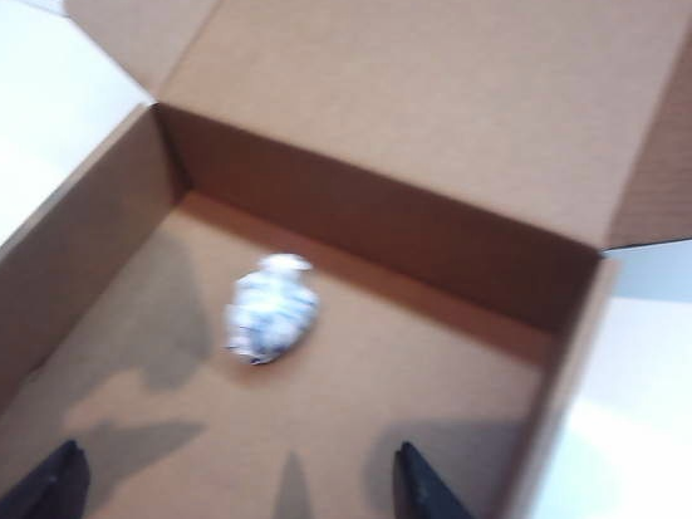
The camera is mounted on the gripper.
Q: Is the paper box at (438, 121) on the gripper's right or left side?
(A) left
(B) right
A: (B) right
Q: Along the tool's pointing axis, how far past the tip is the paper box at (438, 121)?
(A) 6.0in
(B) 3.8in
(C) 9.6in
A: (A) 6.0in
